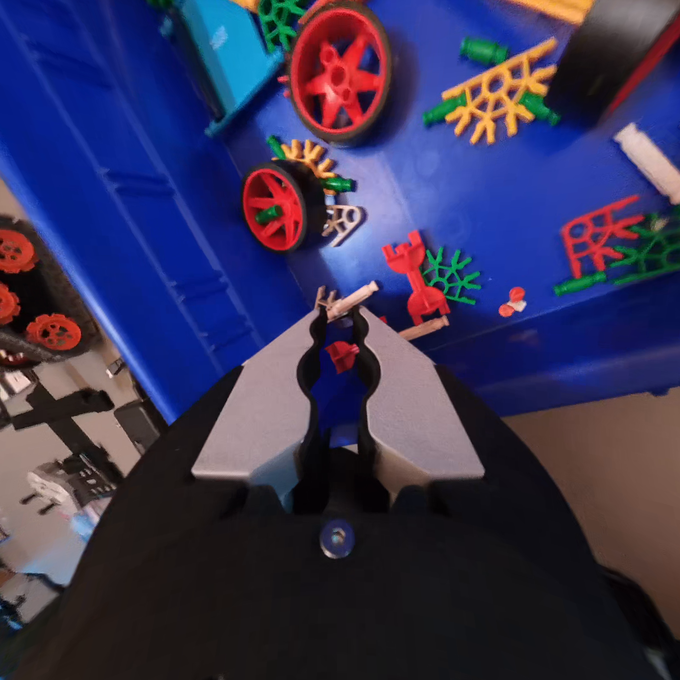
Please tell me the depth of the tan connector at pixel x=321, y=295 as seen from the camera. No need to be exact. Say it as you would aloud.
Seventeen centimetres

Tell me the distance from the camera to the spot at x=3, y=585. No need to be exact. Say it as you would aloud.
Two hundred ninety-three centimetres

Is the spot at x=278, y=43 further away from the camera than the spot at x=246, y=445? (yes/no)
Yes

